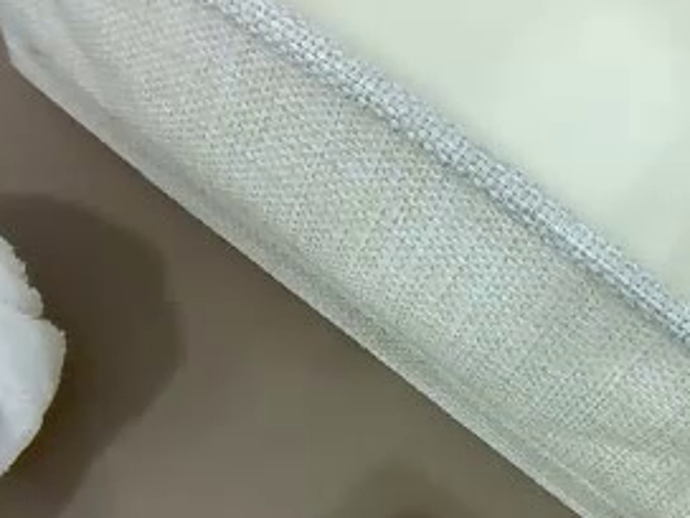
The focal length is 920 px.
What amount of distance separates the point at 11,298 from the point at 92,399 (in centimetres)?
5.8

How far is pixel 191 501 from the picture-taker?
0.238 meters

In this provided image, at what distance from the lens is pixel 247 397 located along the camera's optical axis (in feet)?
0.803

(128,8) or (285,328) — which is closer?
(128,8)

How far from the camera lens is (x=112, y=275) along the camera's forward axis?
0.253 m

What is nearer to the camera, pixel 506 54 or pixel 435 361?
pixel 435 361

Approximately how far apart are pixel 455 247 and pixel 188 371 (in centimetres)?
11.7

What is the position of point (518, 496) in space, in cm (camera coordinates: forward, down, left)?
(24.0, 6.3, -4.6)

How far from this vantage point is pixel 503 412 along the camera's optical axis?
0.207 m

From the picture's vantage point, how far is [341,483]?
0.240 metres

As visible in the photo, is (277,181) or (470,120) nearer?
(277,181)

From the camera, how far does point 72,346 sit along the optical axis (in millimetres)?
248

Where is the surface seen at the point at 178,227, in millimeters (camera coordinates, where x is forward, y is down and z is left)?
(256, -9, 46)

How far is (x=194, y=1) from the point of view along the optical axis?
0.142 meters

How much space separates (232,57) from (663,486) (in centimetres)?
11.7

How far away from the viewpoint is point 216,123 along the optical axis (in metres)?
0.176

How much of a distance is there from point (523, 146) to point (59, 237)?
135 millimetres

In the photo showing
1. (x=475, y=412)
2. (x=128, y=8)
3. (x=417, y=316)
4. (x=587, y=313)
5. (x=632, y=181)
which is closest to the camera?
(x=587, y=313)

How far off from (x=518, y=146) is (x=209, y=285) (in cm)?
9.6

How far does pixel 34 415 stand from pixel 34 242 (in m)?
0.068

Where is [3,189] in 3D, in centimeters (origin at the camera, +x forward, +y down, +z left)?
(25.9, -2.2, 9.9)

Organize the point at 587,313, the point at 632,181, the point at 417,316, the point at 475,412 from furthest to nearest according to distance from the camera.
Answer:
the point at 632,181
the point at 475,412
the point at 417,316
the point at 587,313

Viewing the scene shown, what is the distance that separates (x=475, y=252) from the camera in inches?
5.82
